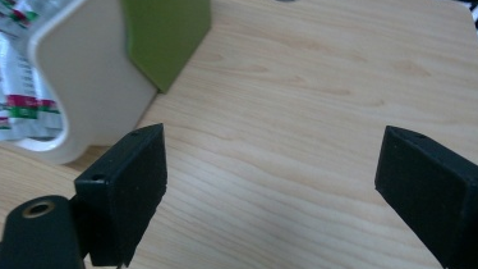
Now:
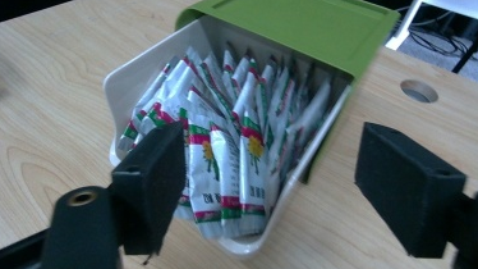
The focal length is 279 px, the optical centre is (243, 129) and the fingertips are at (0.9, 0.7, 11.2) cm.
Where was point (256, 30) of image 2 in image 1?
out of view
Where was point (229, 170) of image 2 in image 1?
[19, 71]
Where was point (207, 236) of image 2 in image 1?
out of view
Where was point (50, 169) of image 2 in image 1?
out of view
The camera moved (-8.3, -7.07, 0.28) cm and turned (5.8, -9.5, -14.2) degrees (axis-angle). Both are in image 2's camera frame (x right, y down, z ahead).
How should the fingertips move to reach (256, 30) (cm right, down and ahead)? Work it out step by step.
In image 1: out of view, so can't triangulate
Depth ≈ 20.7 cm
Right of the camera = (x - centre x) · depth / focal length = (256 - 243) · 20.7 / 279 = 1.0 cm
Down from the camera = (y - centre y) · depth / focal length = (30 - 129) · 20.7 / 279 = -7.3 cm
Offset = (right, down, depth) - fingertips = (1.0, -7.3, 20.7) - (0.9, 0.7, 11.2) = (0.1, -8.0, 9.5) cm
Is that point where the fingertips would close? no
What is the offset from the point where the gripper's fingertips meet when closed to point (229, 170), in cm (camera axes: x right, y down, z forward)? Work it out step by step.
In image 1: (19, 71)
Lens distortion: small
Without the rotation = (19, 71) rotated by (-5.8, 9.5, 14.2) degrees = (105, 63)
Parallax in x = 105 - 229 = -124 px
Pixels from centre = 105 - 243 = -138 px
Depth = (focal length · move right - pixels from centre · move ahead) / parallax = (279 · (-8.3) - (-138) · 0.28) / (-124) = (-2315.7 - (-38.64)) / (-124) = -2277.06 / (-124) = 18.4 cm
Right of the camera = (x - centre x) · depth / focal length = (229 - 243) · 18.4 / 279 = -0.9 cm
Down from the camera = (y - centre y) · depth / focal length = (170 - 129) · 18.4 / 279 = 2.7 cm
Offset = (right, down, depth) - fingertips = (-0.9, 2.7, 18.4) - (0.9, 0.7, 11.2) = (-1.8, 2.0, 7.2) cm
Is that point where the fingertips would close? no
